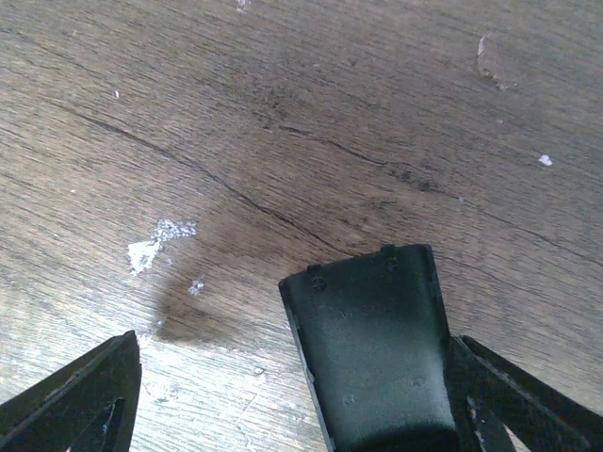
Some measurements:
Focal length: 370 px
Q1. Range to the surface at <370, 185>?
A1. 9.7 cm.

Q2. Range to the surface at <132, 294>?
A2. 10.6 cm.

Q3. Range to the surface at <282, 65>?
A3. 9.3 cm.

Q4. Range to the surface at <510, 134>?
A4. 9.3 cm.

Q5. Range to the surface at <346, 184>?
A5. 9.8 cm.

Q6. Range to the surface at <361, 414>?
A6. 9.8 cm.

